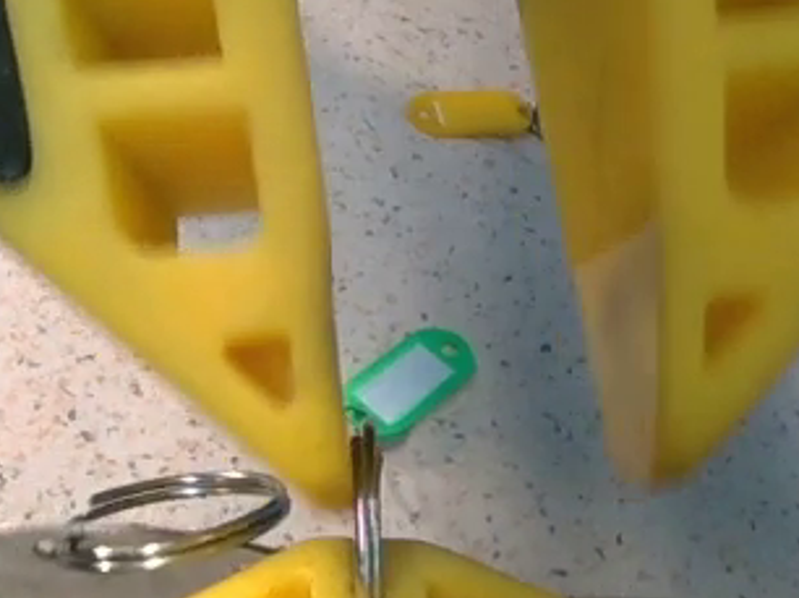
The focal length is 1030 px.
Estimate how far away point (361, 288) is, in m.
0.324
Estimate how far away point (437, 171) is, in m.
0.366
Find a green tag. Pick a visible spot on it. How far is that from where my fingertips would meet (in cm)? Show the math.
Where the fingertips would meet: pixel (371, 596), depth ≈ 9.3 cm
Green tag: pixel (424, 369), depth ≈ 30.6 cm
Forward = object depth - fingertip depth = 30.6 - 9.3 = 21.3 cm
Right of the fingertips ≈ 1.9 cm
Down from the fingertips ≈ 1.1 cm
Total distance = √(forward² + right² + down²) = √(21.3² + 1.9² + 1.1²) = 21.4 cm
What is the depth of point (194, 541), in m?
0.248
